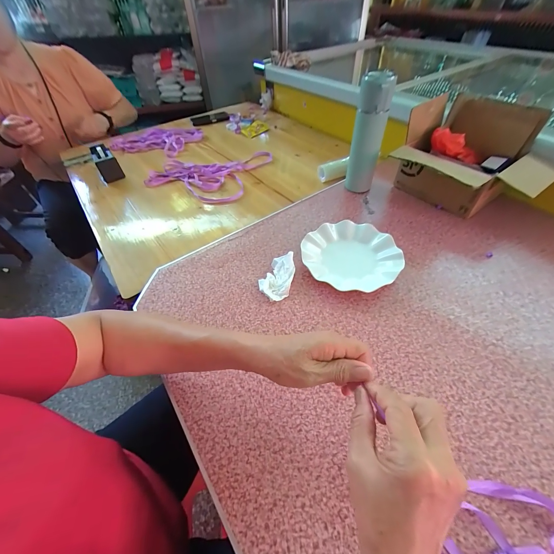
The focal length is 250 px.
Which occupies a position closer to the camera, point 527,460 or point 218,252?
point 527,460

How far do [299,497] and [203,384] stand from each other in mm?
180

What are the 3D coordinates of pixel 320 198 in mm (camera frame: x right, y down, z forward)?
(112, -201, 649)

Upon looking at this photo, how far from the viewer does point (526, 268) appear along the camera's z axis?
1.539ft

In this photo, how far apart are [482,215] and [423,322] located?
34.0cm

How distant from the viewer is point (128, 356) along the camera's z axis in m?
0.30

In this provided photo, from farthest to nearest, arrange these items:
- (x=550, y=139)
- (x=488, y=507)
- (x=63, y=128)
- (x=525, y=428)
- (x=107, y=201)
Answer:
(x=63, y=128) → (x=107, y=201) → (x=550, y=139) → (x=525, y=428) → (x=488, y=507)

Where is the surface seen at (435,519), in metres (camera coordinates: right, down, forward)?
(0.108, 0.165, 0.173)

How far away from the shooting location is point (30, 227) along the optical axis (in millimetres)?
1757

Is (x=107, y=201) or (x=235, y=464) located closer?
(x=235, y=464)

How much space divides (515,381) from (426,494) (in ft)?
0.94

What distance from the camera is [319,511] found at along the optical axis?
27.4 cm

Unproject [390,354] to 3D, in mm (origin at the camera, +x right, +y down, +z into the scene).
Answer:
(171, 117, 383)

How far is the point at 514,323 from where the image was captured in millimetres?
402

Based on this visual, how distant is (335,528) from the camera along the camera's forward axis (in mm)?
265

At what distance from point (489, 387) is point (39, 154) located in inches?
61.55

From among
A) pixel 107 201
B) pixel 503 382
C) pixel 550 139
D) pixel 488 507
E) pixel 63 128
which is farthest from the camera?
pixel 63 128

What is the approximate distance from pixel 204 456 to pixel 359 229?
473 mm

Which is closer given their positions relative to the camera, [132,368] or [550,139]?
[132,368]

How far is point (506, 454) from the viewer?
0.981 ft

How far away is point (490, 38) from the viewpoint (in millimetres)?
1323

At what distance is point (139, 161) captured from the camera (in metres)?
0.91

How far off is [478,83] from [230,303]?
1.66 m
